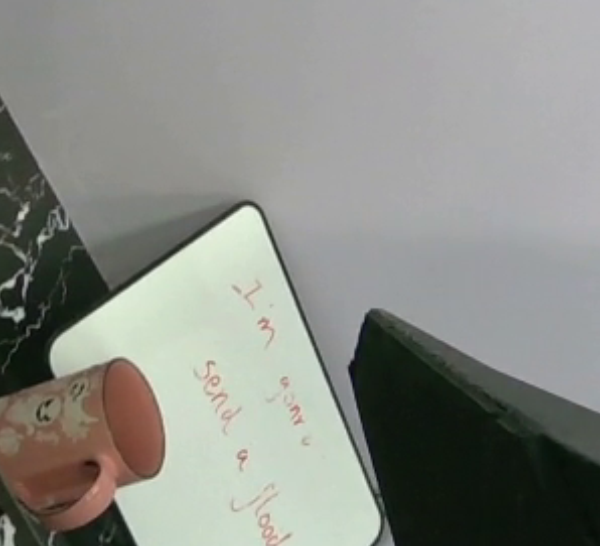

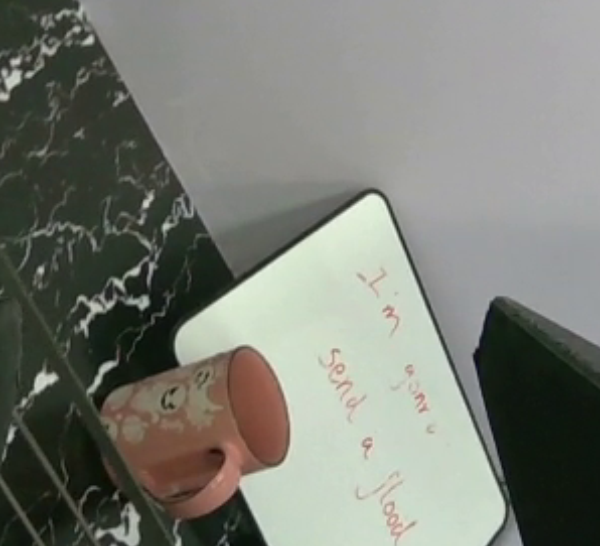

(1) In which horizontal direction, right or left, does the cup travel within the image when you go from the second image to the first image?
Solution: left
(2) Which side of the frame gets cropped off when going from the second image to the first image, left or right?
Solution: left
